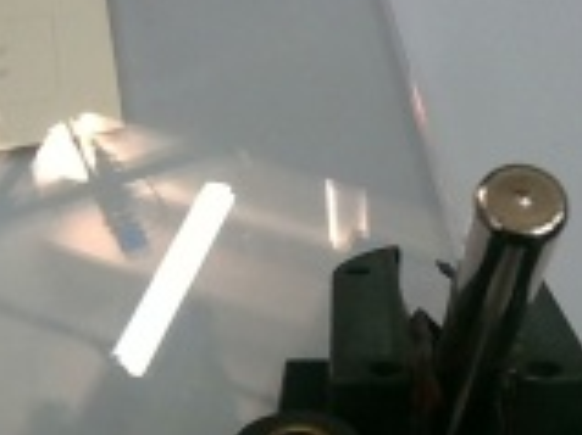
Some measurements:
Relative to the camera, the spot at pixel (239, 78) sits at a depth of 16 centimeters.
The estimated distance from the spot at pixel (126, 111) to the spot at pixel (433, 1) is 7 centimeters.
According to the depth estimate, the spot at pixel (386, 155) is 15 centimeters from the camera.
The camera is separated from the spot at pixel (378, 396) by 8 centimeters.
